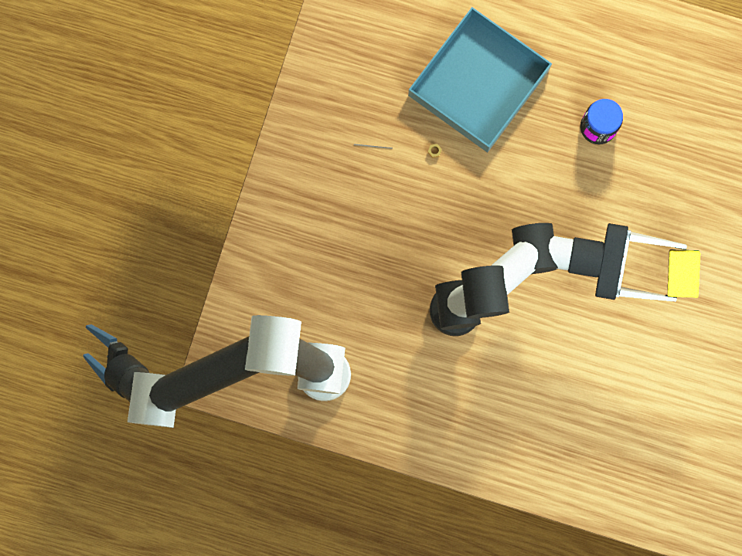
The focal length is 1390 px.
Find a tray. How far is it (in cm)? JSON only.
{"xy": [479, 79], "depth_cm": 294.3}
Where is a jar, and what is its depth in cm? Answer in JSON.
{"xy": [601, 121], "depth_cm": 283.3}
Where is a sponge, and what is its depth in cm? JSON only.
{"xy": [683, 273], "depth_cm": 267.3}
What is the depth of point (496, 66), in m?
2.947
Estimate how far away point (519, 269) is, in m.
2.642
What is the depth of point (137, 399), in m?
2.443
